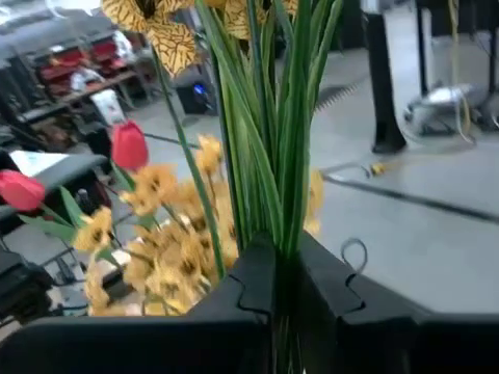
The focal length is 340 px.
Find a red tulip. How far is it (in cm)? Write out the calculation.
Location: (21, 190)
Edge pixels: (8, 203), (22, 175)
Span in pixels = √((22 - 8)² + (203 - 175)²) = 31 px
Actual span ≈ 3.4 cm
Depth = focal length × actual span / span in pixels = 340 × 3.4 / 31 = 37.3 cm
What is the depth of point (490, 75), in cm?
253.3
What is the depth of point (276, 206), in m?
0.095
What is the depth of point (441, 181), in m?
2.078
